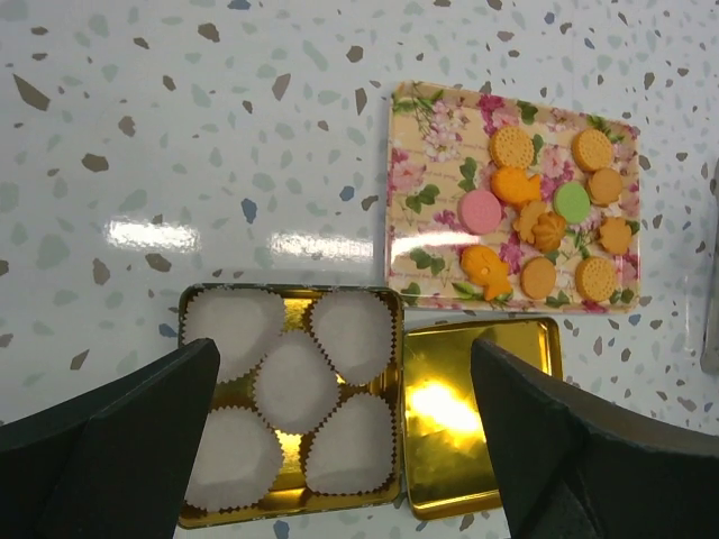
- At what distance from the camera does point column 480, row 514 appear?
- Roughly 41.9 cm.
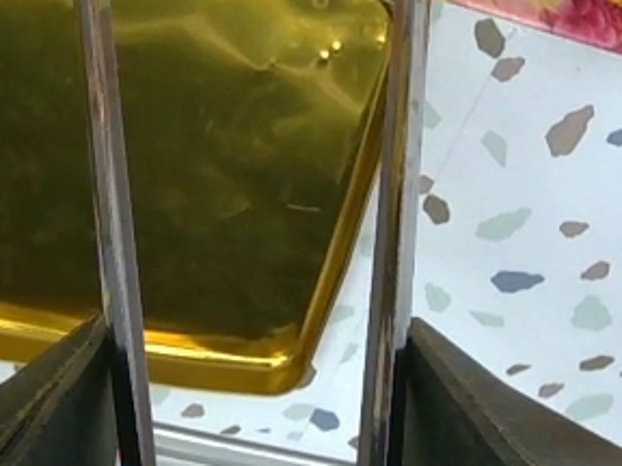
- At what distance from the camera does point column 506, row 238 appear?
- Roughly 31.7 cm.
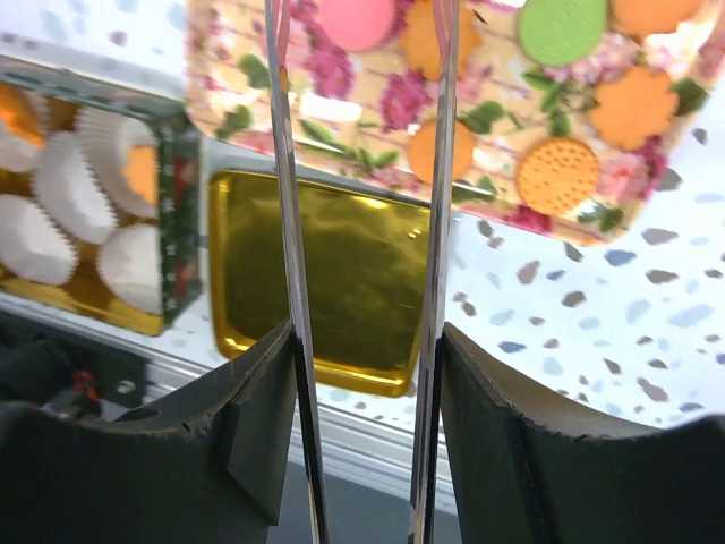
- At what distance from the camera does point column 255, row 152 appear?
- Roughly 31.0 cm.
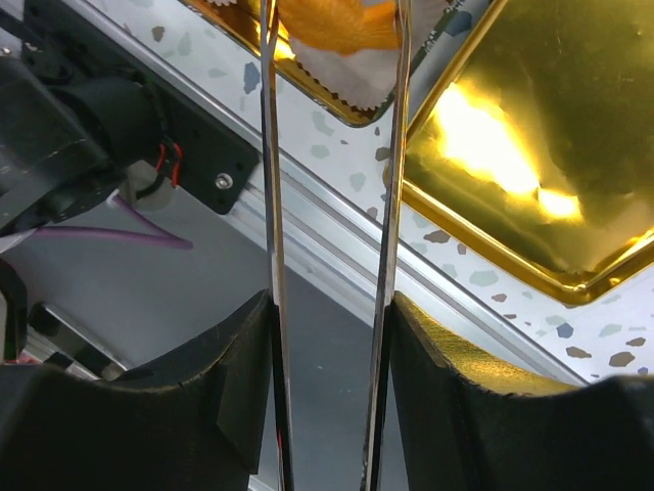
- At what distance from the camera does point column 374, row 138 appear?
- Roughly 27.5 cm.
